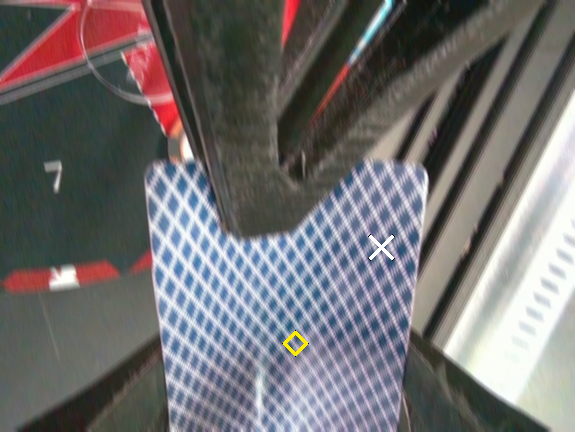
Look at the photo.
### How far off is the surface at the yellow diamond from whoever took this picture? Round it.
8 cm

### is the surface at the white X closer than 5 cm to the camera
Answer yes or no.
no

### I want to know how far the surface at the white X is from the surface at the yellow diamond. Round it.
3 cm

